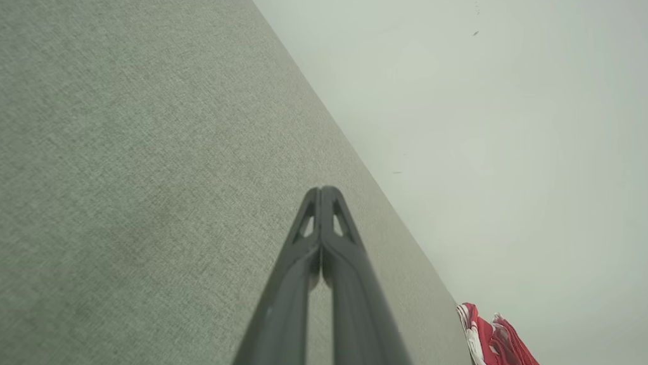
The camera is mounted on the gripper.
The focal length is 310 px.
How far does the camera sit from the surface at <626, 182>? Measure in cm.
63
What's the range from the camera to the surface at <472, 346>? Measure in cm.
58
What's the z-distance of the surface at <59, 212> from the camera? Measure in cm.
14
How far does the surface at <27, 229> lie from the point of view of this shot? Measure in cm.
13
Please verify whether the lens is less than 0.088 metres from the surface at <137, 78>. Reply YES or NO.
NO
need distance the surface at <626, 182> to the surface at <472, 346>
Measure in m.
0.47
